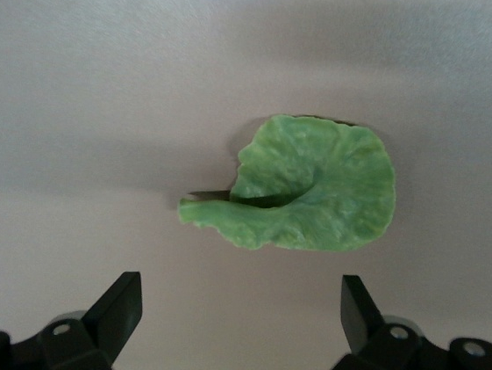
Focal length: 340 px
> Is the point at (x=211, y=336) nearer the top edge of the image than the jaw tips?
No.
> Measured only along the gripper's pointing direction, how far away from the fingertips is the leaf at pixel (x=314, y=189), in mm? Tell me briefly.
Something like 81 mm.
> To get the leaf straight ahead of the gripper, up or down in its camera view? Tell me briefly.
Go up.
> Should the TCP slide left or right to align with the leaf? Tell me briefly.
Hmm, right.
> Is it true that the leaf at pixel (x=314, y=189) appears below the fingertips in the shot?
No.
